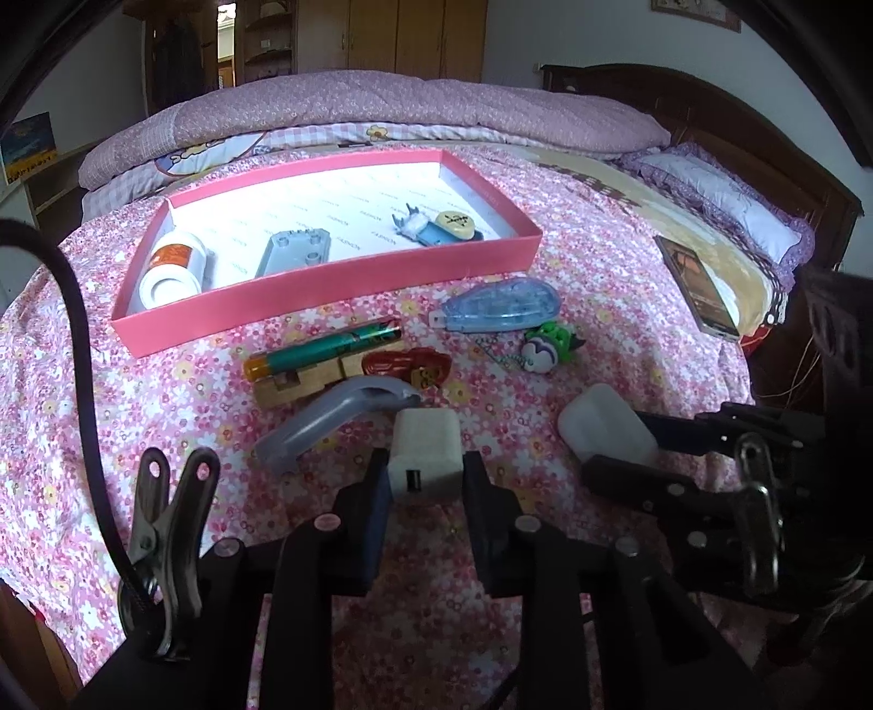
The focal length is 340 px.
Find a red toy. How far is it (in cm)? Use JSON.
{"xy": [410, 366], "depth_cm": 15.4}
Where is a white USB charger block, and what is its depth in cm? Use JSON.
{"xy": [424, 454], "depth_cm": 10.9}
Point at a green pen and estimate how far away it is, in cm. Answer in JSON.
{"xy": [328, 350], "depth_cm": 15.0}
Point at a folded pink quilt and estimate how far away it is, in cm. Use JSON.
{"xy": [382, 104], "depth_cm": 58.8}
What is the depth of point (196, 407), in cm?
14.0
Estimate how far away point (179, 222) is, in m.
0.227
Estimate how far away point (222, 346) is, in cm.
16.2
